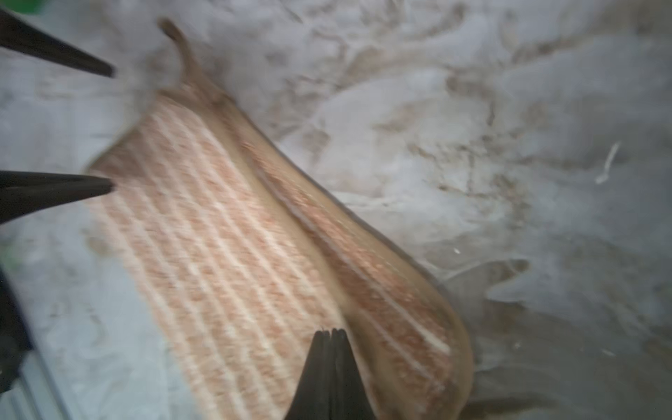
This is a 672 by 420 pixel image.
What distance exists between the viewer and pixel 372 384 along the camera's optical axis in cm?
10.9

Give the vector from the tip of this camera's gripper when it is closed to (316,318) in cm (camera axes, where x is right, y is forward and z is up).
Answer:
(-0.8, 2.8, -0.3)

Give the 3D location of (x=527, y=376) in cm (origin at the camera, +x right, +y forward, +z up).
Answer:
(7.8, 9.3, -6.2)

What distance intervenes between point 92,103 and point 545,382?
14.47 inches

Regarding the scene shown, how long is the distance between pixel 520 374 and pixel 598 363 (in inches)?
1.01

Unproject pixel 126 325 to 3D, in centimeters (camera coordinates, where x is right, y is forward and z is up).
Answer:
(-15.1, 17.3, -8.1)

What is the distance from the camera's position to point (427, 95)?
0.117 metres

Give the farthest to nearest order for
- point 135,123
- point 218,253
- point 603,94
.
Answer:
1. point 135,123
2. point 218,253
3. point 603,94

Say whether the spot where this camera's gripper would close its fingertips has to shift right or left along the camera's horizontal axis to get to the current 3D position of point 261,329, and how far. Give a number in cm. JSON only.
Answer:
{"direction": "left", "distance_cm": 4.0}

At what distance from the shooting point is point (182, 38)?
7.29 inches

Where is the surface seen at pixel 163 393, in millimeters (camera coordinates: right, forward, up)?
(-110, 155, -114)

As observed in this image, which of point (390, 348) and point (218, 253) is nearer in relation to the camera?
point (390, 348)

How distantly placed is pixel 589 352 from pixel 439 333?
0.170ft

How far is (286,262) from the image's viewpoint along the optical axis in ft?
0.432

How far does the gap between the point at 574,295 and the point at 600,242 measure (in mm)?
21

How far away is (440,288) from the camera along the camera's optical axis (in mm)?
107

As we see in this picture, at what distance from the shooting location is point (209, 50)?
0.568 feet

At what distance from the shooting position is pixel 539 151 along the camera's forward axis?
0.100m

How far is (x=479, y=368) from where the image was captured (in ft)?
0.325

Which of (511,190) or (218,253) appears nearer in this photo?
(511,190)

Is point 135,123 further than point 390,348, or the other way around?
point 135,123

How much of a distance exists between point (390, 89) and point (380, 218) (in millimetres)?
64

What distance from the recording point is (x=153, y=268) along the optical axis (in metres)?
0.166

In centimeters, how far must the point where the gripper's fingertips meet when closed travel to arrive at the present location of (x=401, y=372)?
3.8

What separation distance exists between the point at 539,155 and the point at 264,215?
0.136 meters

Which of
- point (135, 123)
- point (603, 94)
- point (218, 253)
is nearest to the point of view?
point (603, 94)

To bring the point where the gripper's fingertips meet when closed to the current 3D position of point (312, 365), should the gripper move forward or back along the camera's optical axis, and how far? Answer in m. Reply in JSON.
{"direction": "back", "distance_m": 0.021}
